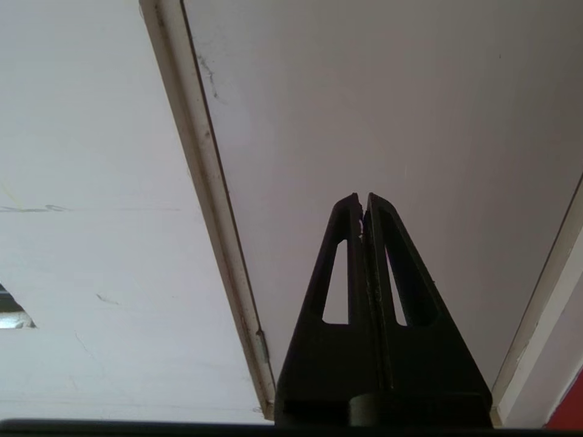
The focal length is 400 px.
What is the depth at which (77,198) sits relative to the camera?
2.029 ft

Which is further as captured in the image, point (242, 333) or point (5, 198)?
point (242, 333)

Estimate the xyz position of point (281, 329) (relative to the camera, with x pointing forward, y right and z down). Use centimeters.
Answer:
(81.4, -1.8, 22.8)

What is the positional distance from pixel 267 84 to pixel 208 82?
75 mm

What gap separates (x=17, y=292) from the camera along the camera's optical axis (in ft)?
2.585

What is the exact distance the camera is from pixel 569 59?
1.407 ft

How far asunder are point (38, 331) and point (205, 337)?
0.362 metres

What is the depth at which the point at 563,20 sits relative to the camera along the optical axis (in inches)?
16.02

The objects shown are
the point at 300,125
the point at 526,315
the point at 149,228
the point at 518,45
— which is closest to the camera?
the point at 518,45

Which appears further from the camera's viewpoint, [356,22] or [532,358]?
[532,358]

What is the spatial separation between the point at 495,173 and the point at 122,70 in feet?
1.642

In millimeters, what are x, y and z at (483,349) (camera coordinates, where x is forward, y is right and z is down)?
(779, 400, 273)

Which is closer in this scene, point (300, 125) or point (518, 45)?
point (518, 45)

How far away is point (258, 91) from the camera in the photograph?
0.507 m

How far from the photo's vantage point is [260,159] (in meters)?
0.567

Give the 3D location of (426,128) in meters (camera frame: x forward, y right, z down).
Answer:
(0.505, 0.178, -0.119)

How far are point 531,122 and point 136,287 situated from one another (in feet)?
2.243

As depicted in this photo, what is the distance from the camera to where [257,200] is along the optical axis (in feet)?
2.010

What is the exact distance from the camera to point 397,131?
20.20 inches

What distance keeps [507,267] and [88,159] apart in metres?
0.670

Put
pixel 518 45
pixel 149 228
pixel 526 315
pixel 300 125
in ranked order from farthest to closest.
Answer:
pixel 526 315 → pixel 149 228 → pixel 300 125 → pixel 518 45

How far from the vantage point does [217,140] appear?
21.96 inches

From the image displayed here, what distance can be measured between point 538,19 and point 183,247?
1.883 ft
